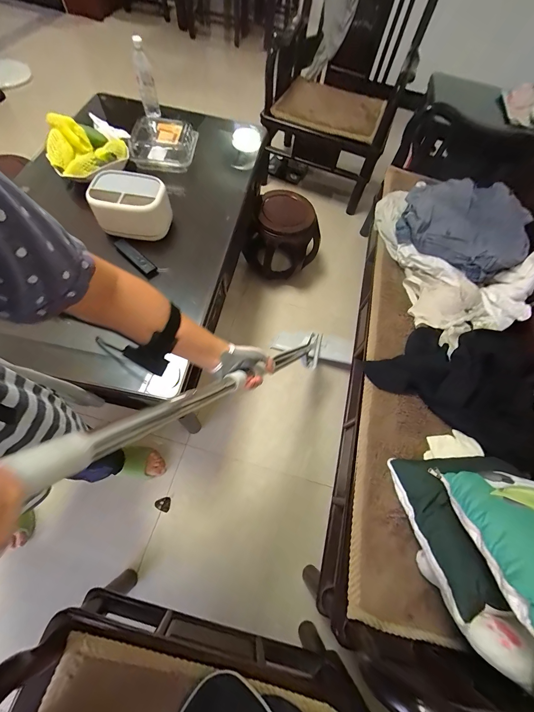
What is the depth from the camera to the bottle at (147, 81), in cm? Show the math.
Opposite edges: (135, 34), (154, 117)
Actual size across the line of sight ≈ 33.1 cm
Size in the image = sqrt((154 - 135)^2 + (117 - 34)^2) = 85 px
Focal length ≈ 280 px
Distance from the camera = focal length * actual size / size in the image = 280 * 33.1 / 85 = 109.0 cm
